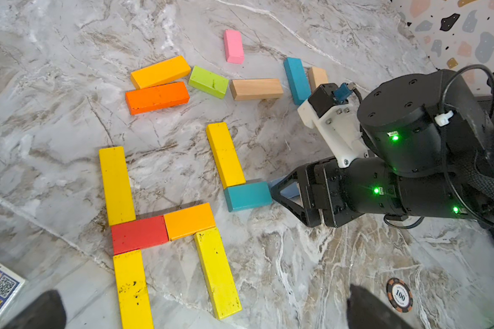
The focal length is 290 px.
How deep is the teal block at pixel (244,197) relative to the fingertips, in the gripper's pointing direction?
Close to 24.3 cm.

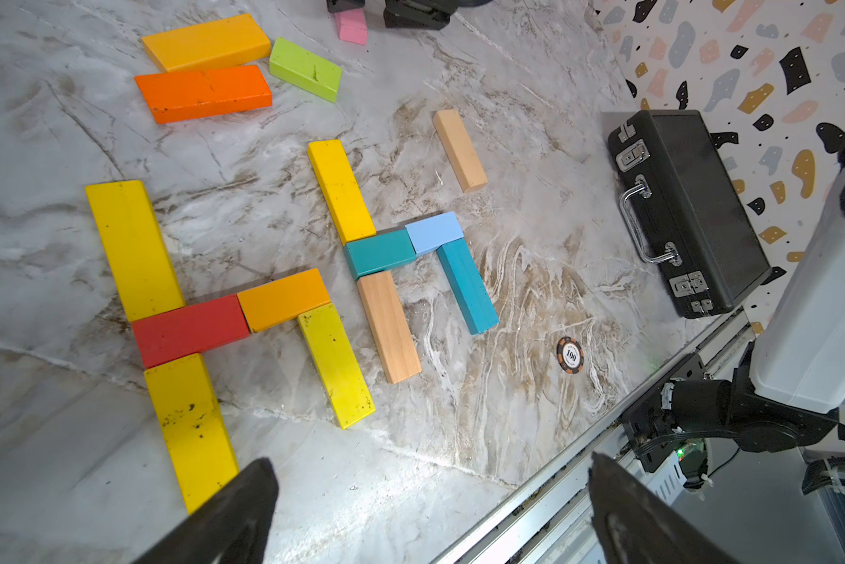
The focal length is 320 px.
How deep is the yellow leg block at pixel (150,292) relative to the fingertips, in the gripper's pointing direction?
Close to 12.4 cm.

